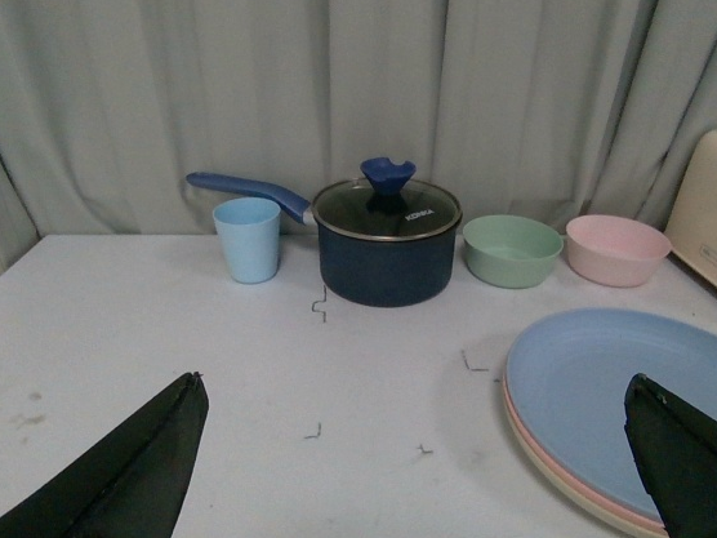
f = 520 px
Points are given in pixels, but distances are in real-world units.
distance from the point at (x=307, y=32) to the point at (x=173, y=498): 21.9 inches
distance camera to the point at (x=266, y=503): 14.3 inches
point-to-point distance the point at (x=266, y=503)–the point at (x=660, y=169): 24.0 inches
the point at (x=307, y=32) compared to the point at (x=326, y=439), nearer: the point at (x=326, y=439)
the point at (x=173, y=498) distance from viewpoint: 3.5 inches
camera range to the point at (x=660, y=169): 25.6 inches
